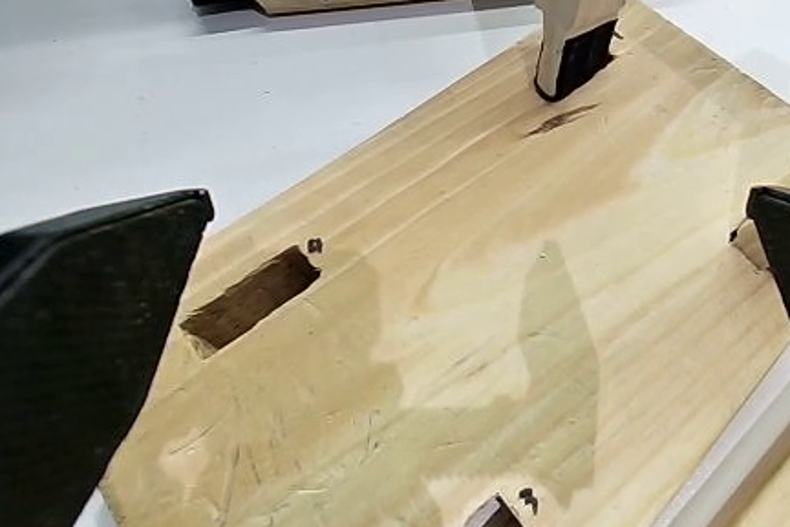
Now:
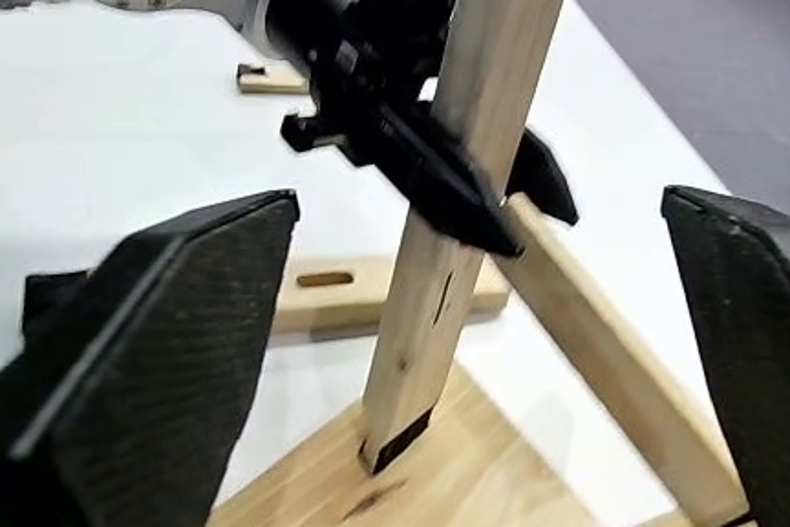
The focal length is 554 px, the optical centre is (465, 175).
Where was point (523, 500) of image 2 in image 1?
[744, 124]
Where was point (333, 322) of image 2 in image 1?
out of view
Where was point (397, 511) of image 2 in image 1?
[591, 129]
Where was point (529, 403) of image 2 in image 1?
[736, 59]
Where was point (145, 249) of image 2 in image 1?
on the gripper
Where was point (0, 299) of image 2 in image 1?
out of view
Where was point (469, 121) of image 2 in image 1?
out of view
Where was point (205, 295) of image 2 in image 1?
on the gripper
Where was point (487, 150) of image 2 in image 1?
out of view
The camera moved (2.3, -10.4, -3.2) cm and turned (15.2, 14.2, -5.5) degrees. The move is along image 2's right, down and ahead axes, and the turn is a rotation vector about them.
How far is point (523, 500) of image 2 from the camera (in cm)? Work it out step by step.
Match in image 1: (744, 124)
Lens distortion: small
With the camera's turn undone = (744, 124) rotated by (-15.2, -14.2, 5.5) degrees = (587, 290)
Parallax in y = 290 - 500 = -210 px
Pixels from centre = 290 - 175 = 115 px
Depth = (focal length * move down - pixels from centre * move ahead) / parallax = (554 * (-10.4) - 115 * (-3.2)) / (-210) = (-5761.6 - (-368)) / (-210) = -5393.6 / (-210) = 25.7 cm
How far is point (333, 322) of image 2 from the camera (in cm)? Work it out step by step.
Match in image 1: out of view, so can't triangulate
Estimated depth ≈ 31.4 cm
